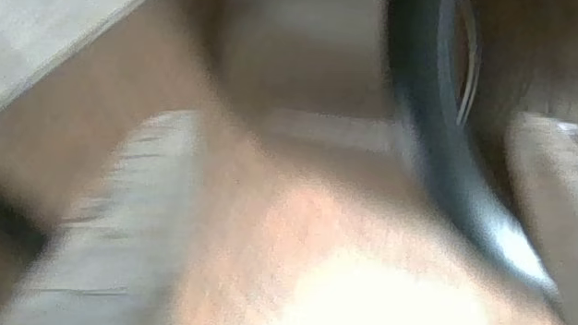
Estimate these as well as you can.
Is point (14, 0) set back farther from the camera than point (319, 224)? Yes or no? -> no
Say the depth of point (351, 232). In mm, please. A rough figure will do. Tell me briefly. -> The estimated depth of point (351, 232) from the camera is 534 millimeters.
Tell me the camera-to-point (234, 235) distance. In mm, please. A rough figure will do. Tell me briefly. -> In this image, the depth of point (234, 235) is roughly 504 millimeters.
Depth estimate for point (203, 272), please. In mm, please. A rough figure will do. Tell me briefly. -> The z-distance from the camera to point (203, 272) is 500 millimeters.
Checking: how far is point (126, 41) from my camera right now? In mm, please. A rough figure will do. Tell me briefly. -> The distance between the lens and point (126, 41) is 464 millimeters.
